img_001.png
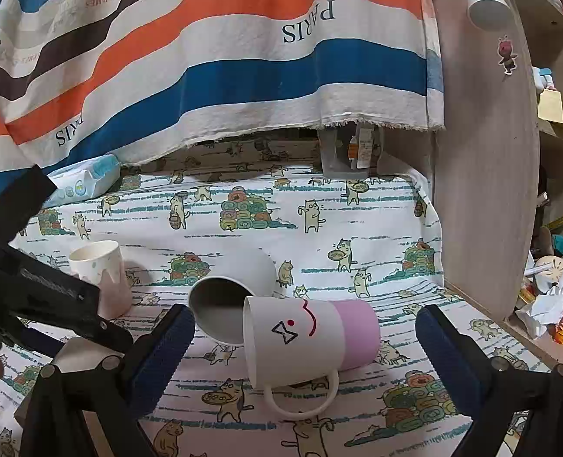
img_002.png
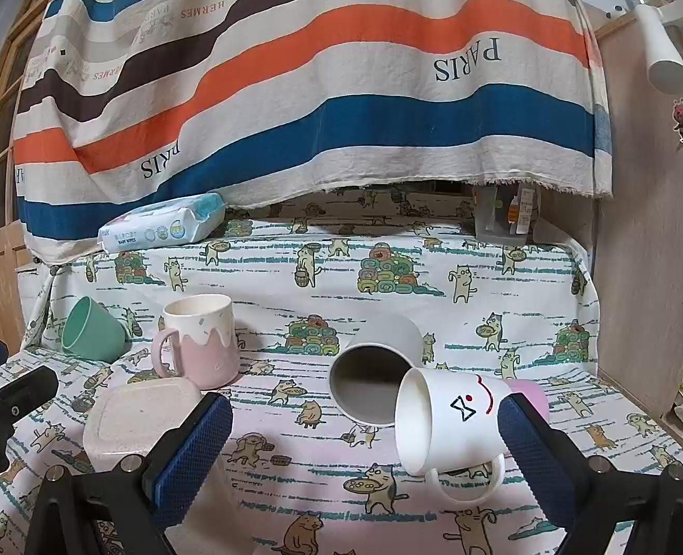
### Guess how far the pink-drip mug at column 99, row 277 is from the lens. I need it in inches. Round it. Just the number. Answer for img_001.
11

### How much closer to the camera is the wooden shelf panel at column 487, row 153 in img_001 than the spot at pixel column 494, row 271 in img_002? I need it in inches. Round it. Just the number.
5

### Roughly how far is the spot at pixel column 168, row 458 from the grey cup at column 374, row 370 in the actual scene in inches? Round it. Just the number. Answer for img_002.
11

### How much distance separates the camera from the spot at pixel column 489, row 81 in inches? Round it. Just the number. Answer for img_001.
9

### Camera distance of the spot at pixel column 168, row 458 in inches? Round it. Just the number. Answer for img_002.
3

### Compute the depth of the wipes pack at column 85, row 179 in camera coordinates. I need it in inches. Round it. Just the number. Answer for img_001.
14

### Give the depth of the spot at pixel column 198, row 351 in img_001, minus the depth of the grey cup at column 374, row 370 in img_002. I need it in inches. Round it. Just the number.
-3

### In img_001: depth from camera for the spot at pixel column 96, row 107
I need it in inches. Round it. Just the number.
15

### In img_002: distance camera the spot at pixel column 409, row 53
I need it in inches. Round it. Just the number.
13

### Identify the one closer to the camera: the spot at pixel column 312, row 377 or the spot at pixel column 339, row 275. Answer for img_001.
spot at pixel column 312, row 377

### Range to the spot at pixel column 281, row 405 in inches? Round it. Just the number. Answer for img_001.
7

